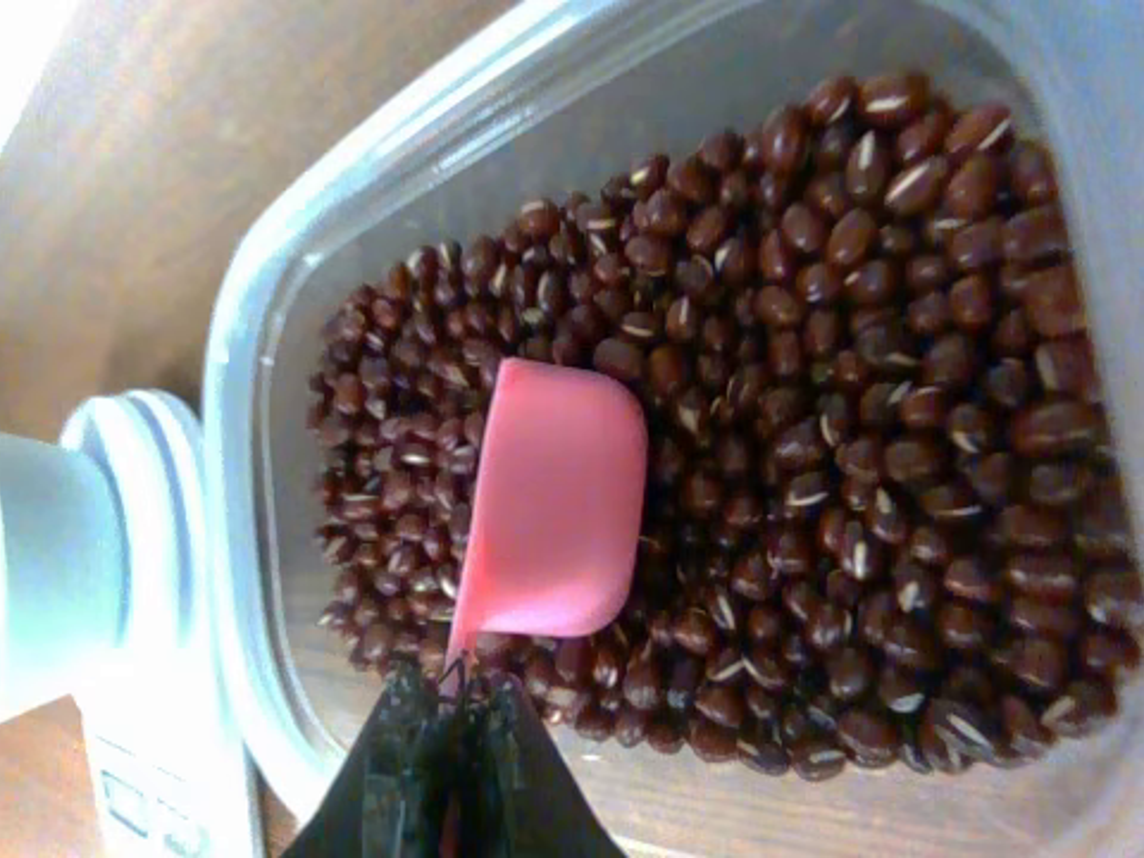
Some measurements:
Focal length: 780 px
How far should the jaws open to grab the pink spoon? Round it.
1 inch

